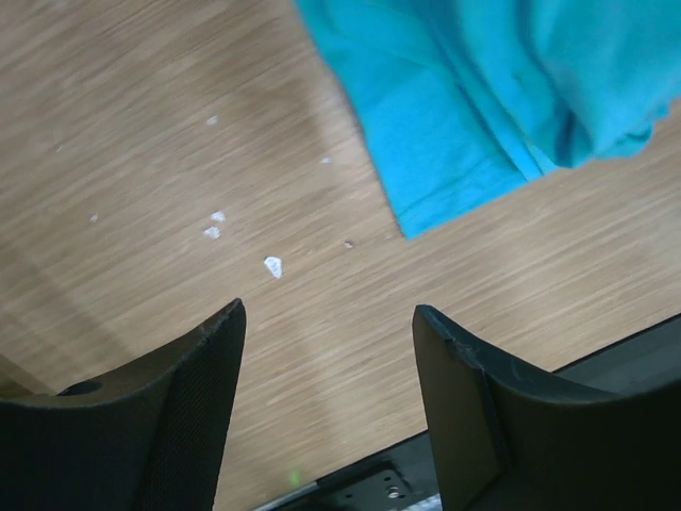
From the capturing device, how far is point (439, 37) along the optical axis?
18.9 centimetres

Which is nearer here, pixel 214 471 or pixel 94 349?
pixel 214 471

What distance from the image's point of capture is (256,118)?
205 millimetres

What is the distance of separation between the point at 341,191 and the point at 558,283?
0.603ft

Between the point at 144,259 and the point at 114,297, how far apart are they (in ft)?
0.108

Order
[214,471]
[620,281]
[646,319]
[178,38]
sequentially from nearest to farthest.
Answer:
[214,471]
[178,38]
[620,281]
[646,319]

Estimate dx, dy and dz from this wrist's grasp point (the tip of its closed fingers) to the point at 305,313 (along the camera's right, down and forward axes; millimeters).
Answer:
(-20, 18, 127)

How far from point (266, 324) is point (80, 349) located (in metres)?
0.116

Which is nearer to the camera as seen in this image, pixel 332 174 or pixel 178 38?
pixel 178 38

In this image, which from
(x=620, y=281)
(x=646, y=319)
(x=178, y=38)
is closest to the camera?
(x=178, y=38)

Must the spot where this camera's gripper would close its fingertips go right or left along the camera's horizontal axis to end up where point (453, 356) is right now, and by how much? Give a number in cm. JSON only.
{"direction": "right", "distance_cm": 3.0}

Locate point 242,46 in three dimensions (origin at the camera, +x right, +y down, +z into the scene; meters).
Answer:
(-0.045, -0.095, 0.187)

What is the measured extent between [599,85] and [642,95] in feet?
0.061

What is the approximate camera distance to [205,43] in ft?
0.602

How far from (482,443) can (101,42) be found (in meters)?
0.206

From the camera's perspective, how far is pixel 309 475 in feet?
1.239

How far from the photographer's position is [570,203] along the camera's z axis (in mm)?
268

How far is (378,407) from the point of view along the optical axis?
1.125 ft

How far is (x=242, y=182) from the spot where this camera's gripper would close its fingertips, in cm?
10.4

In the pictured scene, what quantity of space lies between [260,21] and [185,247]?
0.123m

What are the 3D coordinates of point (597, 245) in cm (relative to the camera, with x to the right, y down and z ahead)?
(18.1, -0.9, 29.2)

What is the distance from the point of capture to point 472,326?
1.024ft

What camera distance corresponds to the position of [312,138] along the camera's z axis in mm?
215

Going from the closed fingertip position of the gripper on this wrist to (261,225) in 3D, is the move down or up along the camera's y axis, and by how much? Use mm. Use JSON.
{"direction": "up", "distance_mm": 37}

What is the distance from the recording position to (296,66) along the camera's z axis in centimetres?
19.6

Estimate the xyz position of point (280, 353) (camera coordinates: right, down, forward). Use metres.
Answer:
(-0.043, 0.067, 0.291)

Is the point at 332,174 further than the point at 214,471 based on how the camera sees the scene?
Yes
